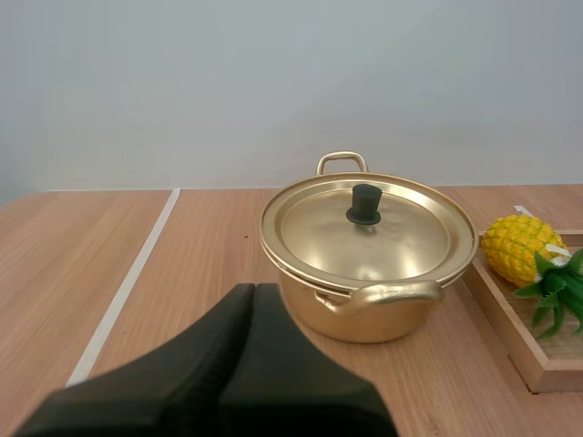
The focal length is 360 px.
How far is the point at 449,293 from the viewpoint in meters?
0.321

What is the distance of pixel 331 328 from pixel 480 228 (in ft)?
0.812

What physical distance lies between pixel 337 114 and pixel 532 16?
0.238 metres

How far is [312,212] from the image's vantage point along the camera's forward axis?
1.000 feet

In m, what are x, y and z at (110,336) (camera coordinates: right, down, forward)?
(-0.148, 0.094, 0.279)

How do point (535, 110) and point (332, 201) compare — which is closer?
point (332, 201)

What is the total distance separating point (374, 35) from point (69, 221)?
420 millimetres

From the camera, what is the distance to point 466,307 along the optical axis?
1.007 feet

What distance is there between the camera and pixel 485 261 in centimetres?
34.5

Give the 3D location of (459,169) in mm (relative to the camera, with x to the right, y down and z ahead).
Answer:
(224, -66, 489)

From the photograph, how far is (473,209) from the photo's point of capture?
1.465 feet

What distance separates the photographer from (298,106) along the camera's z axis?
1.438ft

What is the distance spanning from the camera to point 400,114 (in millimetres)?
447

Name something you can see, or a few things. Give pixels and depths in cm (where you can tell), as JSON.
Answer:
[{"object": "lid", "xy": [391, 241], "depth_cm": 26.4}, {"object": "gold pot", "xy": [364, 313]}]

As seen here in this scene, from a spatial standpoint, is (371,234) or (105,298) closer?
(371,234)

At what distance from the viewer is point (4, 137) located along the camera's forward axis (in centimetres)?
44.7

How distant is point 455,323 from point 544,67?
1.113ft
